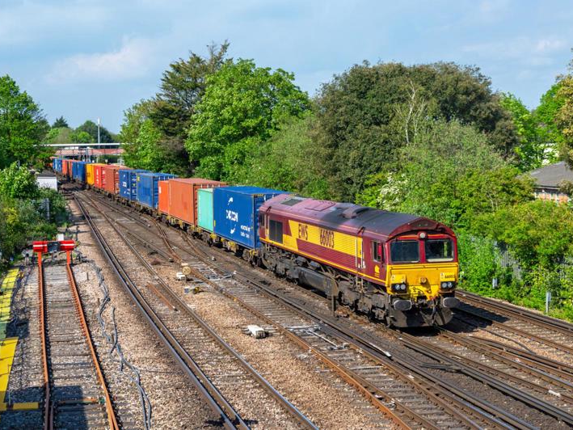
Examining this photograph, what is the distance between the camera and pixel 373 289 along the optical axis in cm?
1921

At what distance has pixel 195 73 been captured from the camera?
2810 inches

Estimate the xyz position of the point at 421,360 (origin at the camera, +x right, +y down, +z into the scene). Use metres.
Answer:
(3.41, 3.66, 16.24)

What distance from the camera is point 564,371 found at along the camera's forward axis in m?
15.2

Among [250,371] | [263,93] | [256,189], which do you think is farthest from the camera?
[263,93]

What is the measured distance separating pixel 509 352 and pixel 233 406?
300 inches

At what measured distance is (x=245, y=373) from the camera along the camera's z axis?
15552 millimetres

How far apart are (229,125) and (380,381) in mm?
45343

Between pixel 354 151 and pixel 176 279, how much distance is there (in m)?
14.2

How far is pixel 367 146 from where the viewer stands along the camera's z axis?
3652cm

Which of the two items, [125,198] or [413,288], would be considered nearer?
[413,288]

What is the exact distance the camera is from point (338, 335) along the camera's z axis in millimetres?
18351

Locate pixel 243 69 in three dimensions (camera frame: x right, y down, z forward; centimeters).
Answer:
(-399, -1352, 6027)

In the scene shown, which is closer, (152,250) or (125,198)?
(152,250)

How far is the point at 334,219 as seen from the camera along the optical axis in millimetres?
21756

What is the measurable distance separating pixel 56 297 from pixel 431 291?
14183 mm

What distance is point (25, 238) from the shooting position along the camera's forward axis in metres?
35.3

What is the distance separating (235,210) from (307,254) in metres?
8.68

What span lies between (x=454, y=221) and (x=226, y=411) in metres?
17.9

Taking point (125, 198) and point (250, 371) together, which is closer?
point (250, 371)

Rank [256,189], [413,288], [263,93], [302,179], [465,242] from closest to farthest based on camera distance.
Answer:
[413,288] < [465,242] < [256,189] < [302,179] < [263,93]

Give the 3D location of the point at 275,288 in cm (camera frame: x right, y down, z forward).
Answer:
(-41, 292, 2548)

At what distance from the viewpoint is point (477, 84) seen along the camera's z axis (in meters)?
43.4
